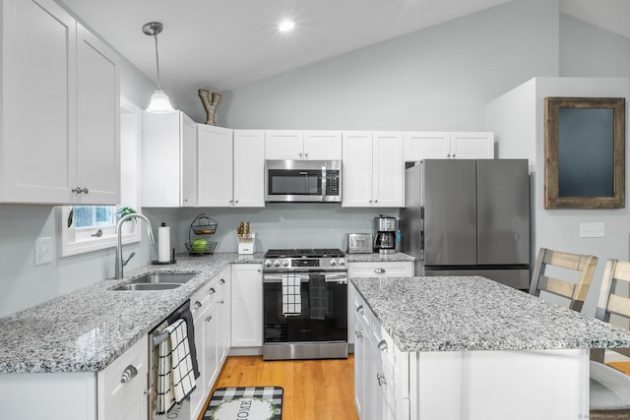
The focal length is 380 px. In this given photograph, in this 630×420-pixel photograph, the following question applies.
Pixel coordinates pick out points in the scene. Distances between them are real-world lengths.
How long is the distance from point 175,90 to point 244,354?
257 centimetres

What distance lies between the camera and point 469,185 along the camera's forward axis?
10.7ft

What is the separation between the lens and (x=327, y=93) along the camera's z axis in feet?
13.3

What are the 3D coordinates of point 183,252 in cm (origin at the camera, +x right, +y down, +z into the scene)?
(-136, 44, 394)

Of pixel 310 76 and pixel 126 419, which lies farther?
pixel 310 76

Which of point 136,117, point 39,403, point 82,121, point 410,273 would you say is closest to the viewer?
point 39,403

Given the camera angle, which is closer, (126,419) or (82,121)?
(126,419)

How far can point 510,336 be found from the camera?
1245 millimetres

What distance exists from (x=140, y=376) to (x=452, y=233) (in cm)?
261

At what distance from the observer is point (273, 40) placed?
322cm

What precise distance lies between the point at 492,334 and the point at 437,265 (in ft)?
6.71

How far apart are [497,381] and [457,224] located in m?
2.12

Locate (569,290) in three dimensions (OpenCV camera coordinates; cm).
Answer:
(124, 39, 186)

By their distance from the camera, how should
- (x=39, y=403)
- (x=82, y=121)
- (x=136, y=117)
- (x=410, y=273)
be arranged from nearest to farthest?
(x=39, y=403) < (x=82, y=121) < (x=136, y=117) < (x=410, y=273)

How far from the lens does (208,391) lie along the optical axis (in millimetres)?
2547

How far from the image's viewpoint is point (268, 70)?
3814 millimetres

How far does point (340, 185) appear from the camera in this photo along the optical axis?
3.65 metres

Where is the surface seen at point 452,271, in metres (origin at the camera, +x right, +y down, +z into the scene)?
(1.18, 0.53, 3.27)

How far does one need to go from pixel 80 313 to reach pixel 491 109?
4002mm

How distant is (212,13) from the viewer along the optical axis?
2471 millimetres

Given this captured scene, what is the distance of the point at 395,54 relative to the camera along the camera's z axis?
4062mm

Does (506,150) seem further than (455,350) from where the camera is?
Yes

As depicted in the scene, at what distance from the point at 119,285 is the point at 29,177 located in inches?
47.3
